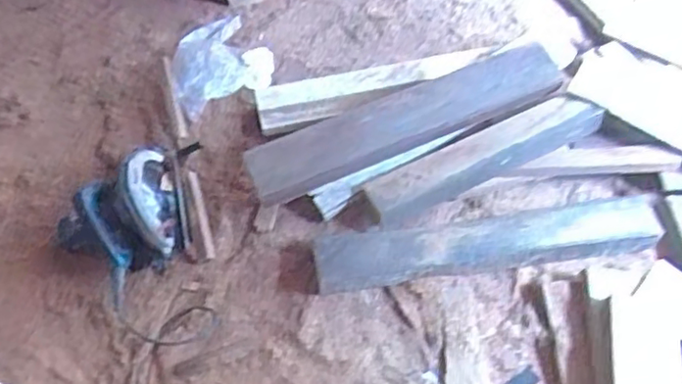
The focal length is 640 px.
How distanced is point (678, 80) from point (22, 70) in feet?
4.329

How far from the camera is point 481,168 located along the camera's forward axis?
3.647 ft

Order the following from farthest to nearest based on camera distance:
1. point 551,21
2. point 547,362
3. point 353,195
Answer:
point 551,21 > point 353,195 > point 547,362

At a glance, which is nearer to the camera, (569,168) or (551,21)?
(569,168)

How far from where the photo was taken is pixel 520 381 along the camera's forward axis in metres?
1.031

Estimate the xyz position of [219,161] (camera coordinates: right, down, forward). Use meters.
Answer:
(-0.240, -0.061, 1.261)

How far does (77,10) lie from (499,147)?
3.217 feet

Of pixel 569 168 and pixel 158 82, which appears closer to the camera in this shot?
pixel 569 168

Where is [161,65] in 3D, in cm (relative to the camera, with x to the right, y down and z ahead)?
(-37.7, -26.6, 134.5)

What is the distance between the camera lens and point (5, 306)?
3.815 feet

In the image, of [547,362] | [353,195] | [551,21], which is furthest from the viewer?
[551,21]

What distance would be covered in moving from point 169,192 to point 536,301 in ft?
2.195

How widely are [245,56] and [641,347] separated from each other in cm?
89.9

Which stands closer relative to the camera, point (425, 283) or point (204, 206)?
point (425, 283)

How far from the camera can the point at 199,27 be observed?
134.9 centimetres

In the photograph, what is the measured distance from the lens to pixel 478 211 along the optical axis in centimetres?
117.2

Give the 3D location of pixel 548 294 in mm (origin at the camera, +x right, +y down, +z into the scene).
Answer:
(345, 170, 1067)

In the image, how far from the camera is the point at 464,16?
131.6cm

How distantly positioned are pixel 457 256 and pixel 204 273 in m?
0.446

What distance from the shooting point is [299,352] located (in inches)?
42.61

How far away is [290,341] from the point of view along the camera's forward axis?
1.093m

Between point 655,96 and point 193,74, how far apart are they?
0.886 meters

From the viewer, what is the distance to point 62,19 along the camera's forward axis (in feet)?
4.714
